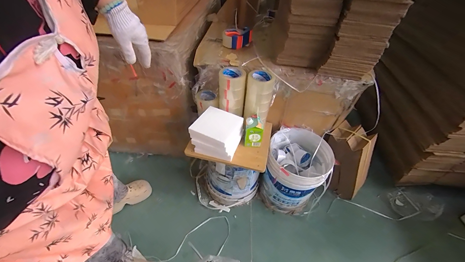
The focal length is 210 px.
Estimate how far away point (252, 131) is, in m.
0.860
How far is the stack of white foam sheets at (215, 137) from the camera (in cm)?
87.3
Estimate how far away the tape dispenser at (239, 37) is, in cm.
94.6
